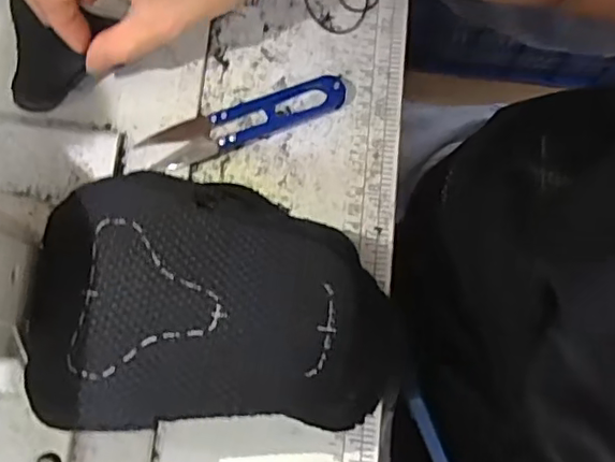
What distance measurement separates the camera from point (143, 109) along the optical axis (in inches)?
14.24

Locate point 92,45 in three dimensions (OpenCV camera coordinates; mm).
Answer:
(-107, -92, 314)

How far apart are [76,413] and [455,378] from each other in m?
0.239

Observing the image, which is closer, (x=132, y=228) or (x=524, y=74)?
(x=132, y=228)

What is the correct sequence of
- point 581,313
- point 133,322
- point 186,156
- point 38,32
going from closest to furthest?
point 581,313, point 133,322, point 38,32, point 186,156

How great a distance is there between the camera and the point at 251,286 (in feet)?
0.938

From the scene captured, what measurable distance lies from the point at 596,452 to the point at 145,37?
0.262 metres

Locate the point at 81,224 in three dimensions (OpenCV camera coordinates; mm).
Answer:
(-104, -3, 292)

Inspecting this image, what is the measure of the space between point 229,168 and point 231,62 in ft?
0.215

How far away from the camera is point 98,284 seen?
28.3cm

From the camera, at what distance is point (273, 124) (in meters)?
0.356

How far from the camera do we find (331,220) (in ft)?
1.156

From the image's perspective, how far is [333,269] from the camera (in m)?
0.288

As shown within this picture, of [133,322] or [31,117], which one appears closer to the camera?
[133,322]

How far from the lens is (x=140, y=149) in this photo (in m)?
0.358

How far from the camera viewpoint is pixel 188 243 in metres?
0.289

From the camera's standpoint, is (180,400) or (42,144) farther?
(42,144)

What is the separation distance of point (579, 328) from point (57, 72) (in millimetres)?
277

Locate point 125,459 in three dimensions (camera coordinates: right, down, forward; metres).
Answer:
(-0.093, 0.116, 0.323)

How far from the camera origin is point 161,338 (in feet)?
0.918

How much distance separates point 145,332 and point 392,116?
185 mm

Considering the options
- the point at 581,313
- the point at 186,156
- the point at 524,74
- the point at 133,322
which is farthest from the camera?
the point at 524,74

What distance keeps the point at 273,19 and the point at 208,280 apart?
7.08 inches
